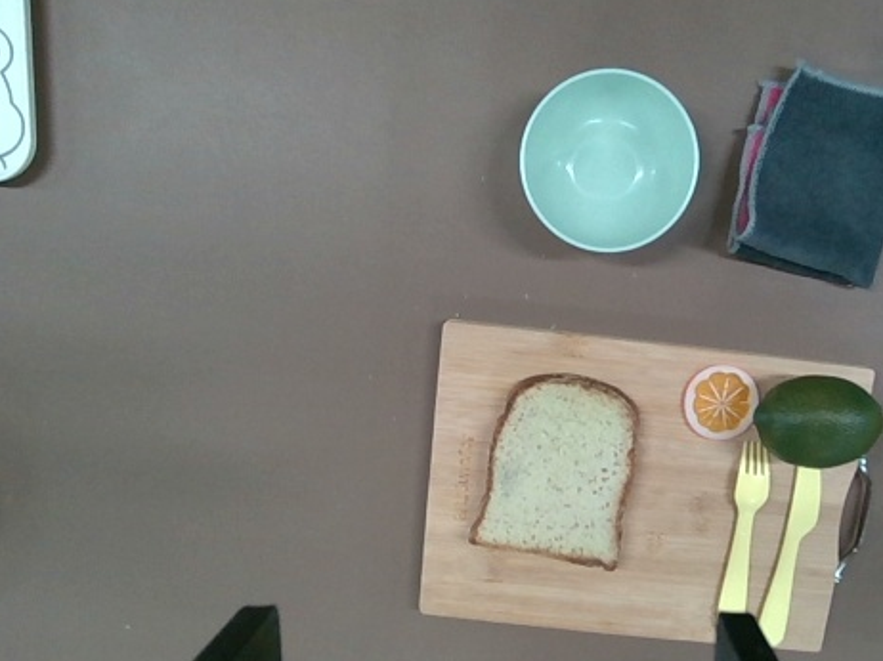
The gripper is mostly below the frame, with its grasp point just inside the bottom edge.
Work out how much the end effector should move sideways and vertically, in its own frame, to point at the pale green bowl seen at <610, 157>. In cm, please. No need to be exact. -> 6 to the right and 16 up
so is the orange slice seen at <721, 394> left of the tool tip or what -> No
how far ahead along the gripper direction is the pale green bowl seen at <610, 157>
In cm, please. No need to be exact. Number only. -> 39
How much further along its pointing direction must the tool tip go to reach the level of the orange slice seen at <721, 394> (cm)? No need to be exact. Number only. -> 39
